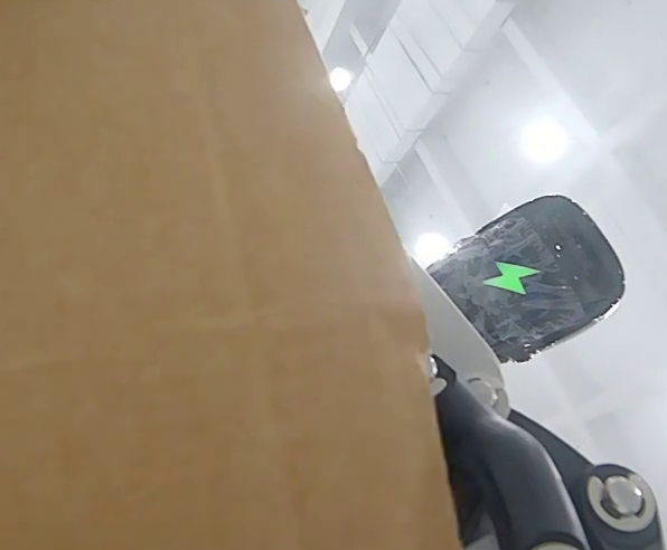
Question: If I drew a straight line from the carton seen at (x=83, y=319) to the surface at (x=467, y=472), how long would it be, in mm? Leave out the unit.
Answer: 55

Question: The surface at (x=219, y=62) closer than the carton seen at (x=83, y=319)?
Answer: nope

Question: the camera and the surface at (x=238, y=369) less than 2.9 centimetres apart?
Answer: nope

